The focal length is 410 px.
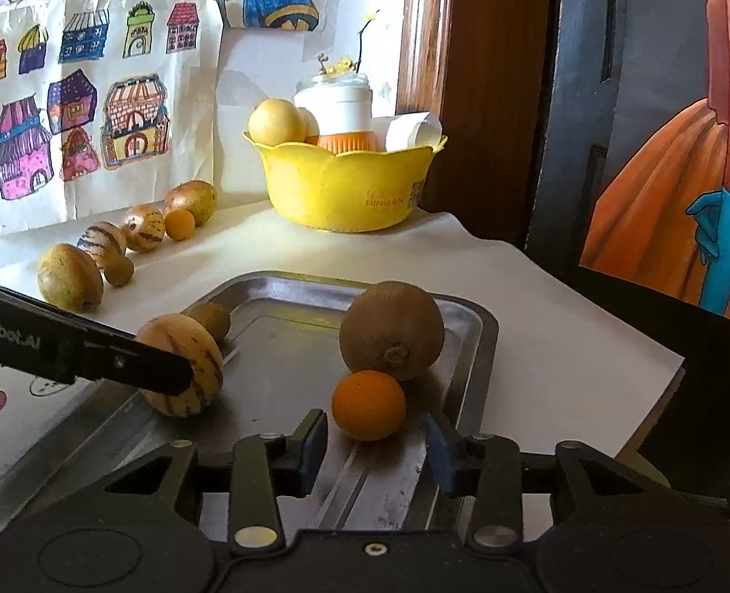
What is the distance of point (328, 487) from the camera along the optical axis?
0.516 ft

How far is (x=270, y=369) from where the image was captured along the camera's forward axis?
22.9 cm

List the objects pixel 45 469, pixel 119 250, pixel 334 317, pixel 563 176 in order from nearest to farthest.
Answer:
pixel 45 469 < pixel 334 317 < pixel 119 250 < pixel 563 176

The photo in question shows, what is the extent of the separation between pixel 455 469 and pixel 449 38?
471mm

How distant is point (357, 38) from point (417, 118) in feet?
0.569

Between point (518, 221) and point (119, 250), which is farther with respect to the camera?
point (518, 221)

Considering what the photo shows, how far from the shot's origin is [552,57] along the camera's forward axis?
19.36 inches

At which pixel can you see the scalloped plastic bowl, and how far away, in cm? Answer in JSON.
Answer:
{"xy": [345, 185], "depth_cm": 36.5}

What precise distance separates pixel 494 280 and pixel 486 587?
12.83 inches

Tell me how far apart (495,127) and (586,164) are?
170mm

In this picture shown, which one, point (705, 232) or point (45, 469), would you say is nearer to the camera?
point (45, 469)

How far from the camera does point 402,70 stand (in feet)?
1.503

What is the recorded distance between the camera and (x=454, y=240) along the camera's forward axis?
0.422 metres

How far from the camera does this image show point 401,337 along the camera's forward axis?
0.624 feet

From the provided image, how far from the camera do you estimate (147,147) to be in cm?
39.6

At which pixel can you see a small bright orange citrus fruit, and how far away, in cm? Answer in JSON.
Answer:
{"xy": [368, 405], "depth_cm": 16.9}

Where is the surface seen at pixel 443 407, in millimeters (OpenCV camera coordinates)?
(39, 55, 196)

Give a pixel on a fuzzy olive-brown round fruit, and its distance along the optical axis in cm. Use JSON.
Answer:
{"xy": [392, 330], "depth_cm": 19.2}

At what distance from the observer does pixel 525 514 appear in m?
0.144

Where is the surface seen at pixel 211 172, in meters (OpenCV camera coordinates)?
(-0.188, -0.154, 0.461)
